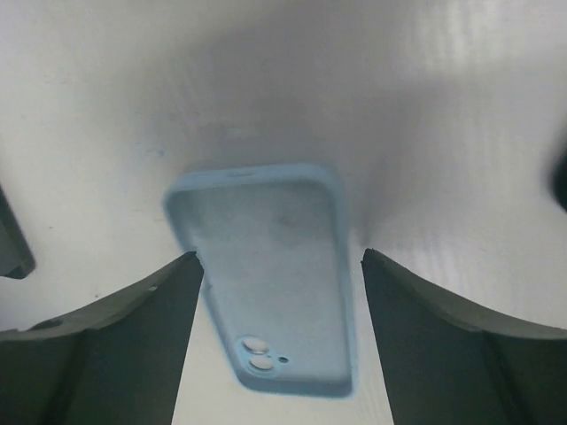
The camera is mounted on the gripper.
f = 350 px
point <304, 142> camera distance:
0.139m
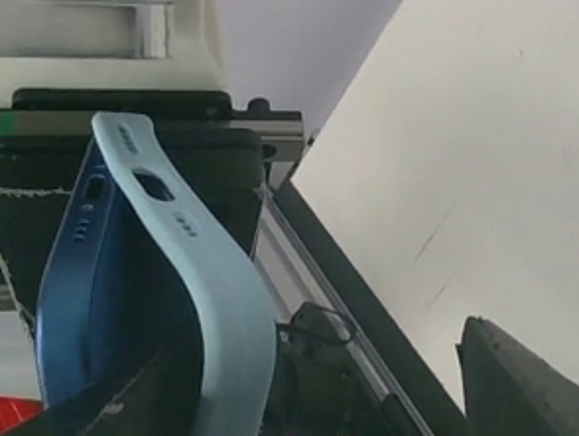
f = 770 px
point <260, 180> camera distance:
0.182m
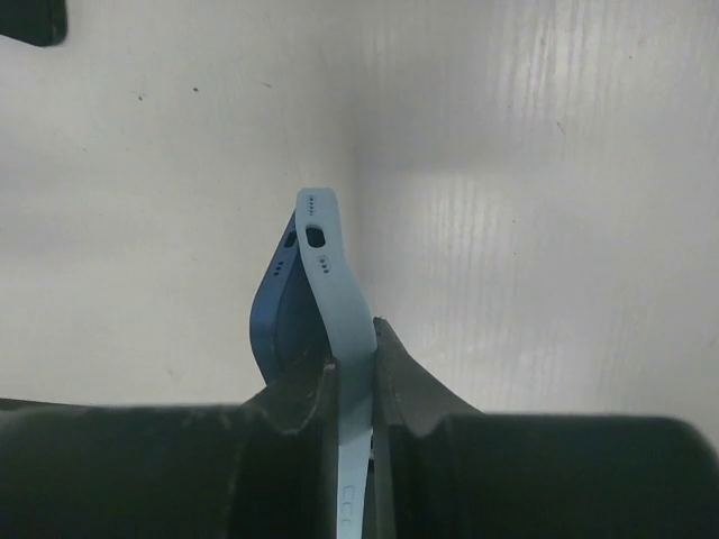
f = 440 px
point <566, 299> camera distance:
0.224m
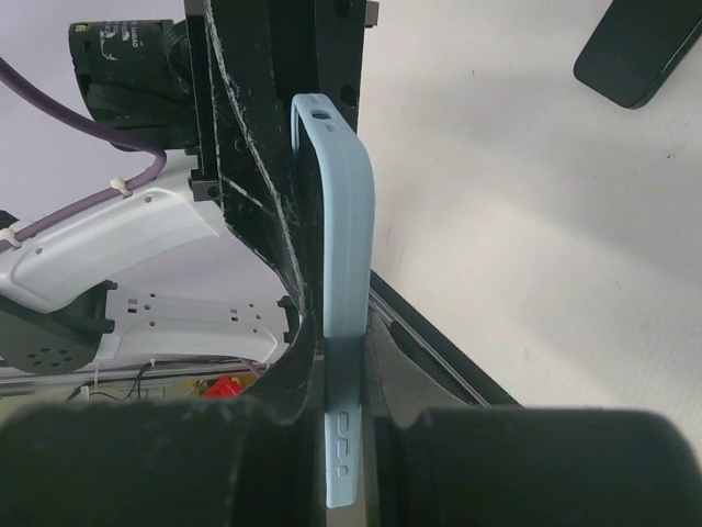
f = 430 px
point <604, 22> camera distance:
0.308m
